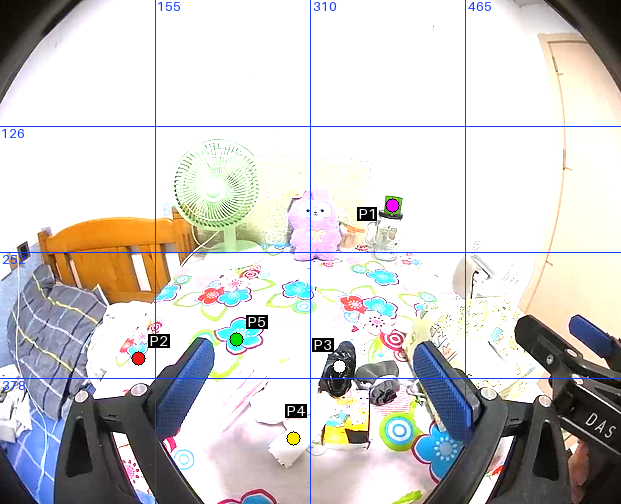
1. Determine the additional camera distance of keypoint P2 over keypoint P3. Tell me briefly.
Roughly 4.9 centimeters.
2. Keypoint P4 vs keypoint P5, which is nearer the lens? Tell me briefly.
Keypoint P4 is closer to the camera.
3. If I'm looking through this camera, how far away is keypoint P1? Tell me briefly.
I'd say 62.1 centimeters.
